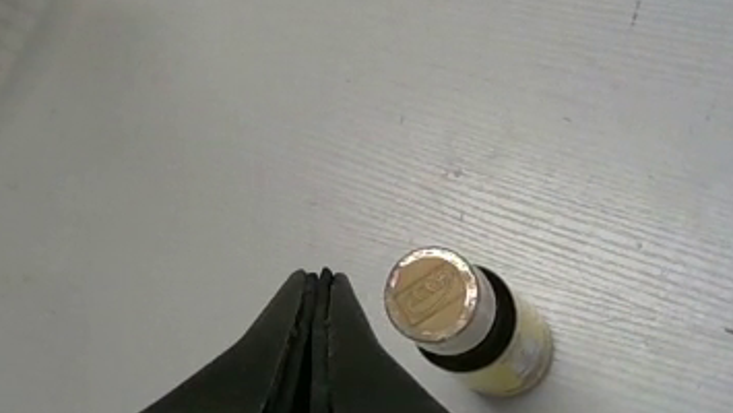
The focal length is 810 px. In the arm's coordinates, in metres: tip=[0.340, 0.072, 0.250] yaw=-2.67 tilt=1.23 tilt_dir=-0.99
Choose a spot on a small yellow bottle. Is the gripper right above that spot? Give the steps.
Small yellow bottle: pixel (469, 323)
Where the gripper would land: (450, 371)
Gap right in the picture: about 0.014 m
Gap up in the picture: about 0.007 m
Picture right, in the arm's axes = (cos(yaw), sin(yaw)) = (cos(-2.67), sin(-2.67)) = (-0.891, -0.454)
Picture up, in the arm's axes = (-sin(yaw), cos(yaw)) = (0.454, -0.891)
Move = gap right * picture right + gap up * picture up = 0.014 * (-0.891, -0.454) + 0.007 * (0.454, -0.891) = (-0.009, -0.013) m
Goal = tip + move = (0.340, 0.072) + (-0.009, -0.013) = (0.331, 0.059) m
Distance to move = sqrt((-0.009)^2 + (-0.013)^2) = 0.016 m
Lined up (within 0.02 m)? 0.016 < 0.02, so yes
